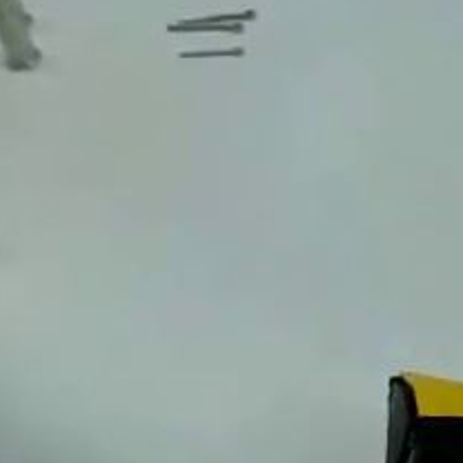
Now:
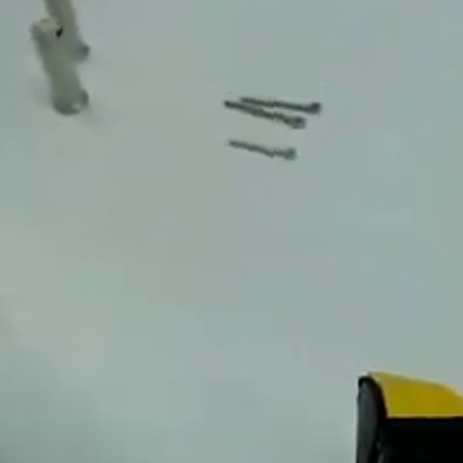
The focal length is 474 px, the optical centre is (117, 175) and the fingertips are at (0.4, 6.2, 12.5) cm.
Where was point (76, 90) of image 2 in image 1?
[29, 48]
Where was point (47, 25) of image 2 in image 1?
out of view
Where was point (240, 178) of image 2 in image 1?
[193, 84]
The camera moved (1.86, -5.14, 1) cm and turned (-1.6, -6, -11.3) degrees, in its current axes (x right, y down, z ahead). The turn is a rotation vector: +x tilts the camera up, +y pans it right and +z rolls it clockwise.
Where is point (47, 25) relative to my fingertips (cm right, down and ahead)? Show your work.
Same point in image 1: out of view, so can't triangulate
Depth ≈ 28.3 cm
Right of the camera ≈ -4.4 cm
Down from the camera ≈ -9.3 cm
Offset = (right, down, depth) − fingertips = (-4.4, -9.3, 28.3) − (0.4, 6.2, 12.5) = (-4.8, -15.5, 15.8) cm
Between the fingers? no
